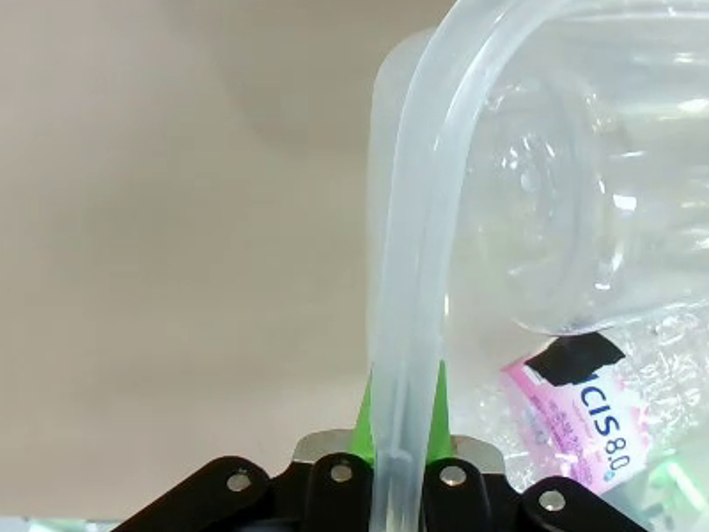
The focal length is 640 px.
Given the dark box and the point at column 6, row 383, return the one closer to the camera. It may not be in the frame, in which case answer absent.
absent
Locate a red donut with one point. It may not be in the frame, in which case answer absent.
absent
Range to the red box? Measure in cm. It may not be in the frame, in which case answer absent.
absent
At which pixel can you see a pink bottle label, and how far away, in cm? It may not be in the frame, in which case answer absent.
column 587, row 415, 19.9 cm
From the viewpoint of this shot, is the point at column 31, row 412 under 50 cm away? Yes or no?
Yes
